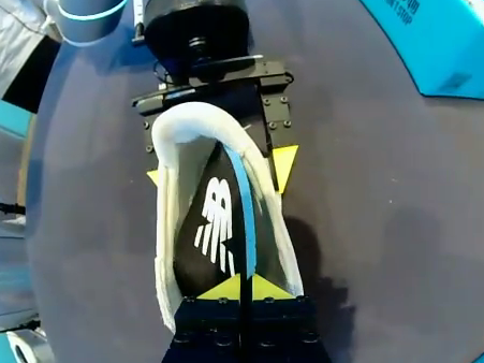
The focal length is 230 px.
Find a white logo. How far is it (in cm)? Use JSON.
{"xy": [216, 231], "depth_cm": 12.3}
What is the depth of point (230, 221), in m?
0.121
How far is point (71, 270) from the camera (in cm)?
22.7
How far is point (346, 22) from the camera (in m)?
0.231
